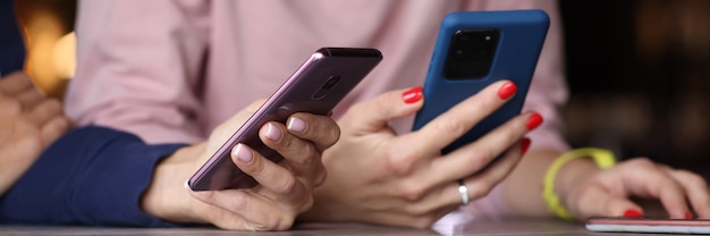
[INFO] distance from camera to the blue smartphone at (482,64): 123 centimetres.
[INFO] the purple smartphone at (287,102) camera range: 111 centimetres.
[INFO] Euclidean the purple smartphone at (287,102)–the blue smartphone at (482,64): 18 centimetres.
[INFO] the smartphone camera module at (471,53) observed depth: 122 centimetres.
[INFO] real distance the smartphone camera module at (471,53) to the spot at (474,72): 2 centimetres.
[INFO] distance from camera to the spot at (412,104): 123 centimetres.
